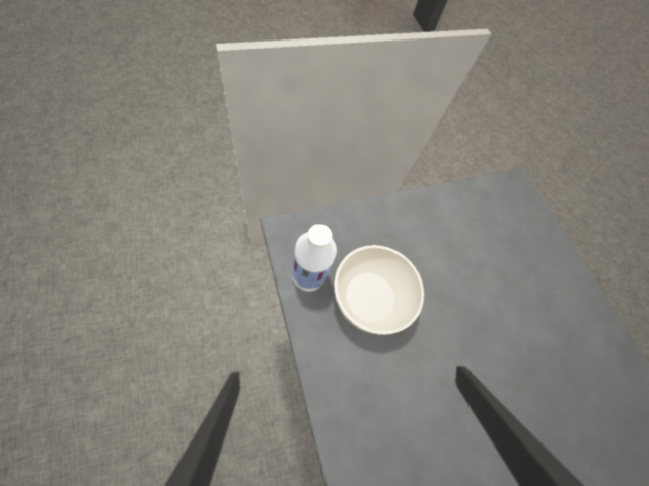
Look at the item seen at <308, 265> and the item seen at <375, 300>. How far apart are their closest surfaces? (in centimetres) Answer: 1.2
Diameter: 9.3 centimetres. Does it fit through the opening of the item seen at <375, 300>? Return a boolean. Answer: True
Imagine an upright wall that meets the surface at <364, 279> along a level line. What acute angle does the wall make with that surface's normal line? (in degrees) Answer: 1
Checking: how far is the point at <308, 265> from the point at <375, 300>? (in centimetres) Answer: 16.8
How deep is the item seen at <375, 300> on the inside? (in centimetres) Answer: 5.6
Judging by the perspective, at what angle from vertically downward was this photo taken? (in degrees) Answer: 26
